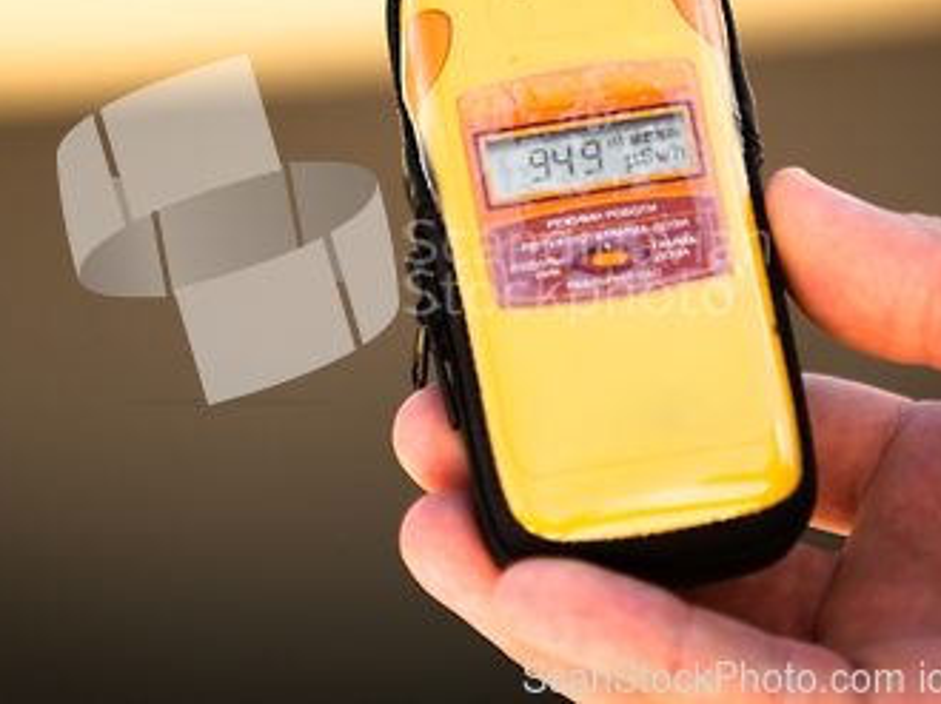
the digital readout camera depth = 0.405 meters.
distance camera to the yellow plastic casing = 0.390 meters.
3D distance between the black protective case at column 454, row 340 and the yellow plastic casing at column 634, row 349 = 0.034 meters.
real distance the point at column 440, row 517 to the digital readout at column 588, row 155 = 0.072 meters.
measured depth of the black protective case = 0.403 meters.
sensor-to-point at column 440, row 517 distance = 0.397 meters.
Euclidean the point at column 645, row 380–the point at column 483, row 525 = 0.039 meters.
